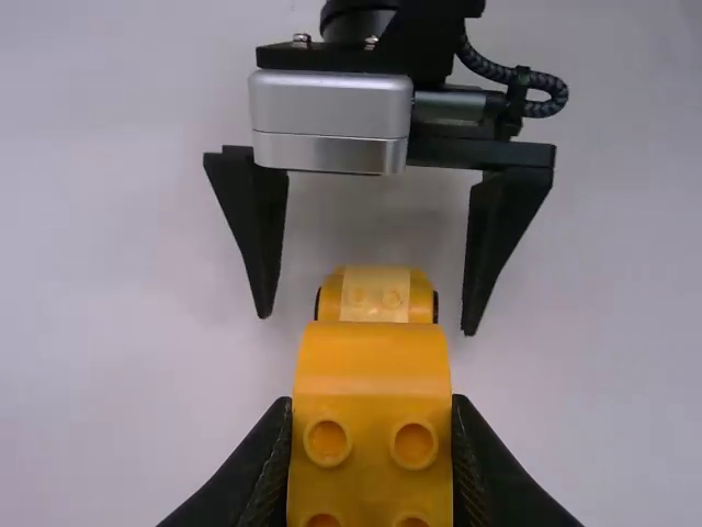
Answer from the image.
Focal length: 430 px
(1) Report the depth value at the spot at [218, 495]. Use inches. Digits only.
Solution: 2.2
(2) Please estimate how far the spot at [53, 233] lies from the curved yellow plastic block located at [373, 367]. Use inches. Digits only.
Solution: 10.8
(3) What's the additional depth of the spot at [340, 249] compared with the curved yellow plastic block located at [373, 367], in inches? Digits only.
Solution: 6.4
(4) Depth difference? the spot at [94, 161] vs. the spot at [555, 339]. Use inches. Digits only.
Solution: 2.7
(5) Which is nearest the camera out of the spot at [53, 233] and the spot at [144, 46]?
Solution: spot at [53, 233]
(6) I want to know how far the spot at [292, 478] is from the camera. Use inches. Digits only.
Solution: 3.2
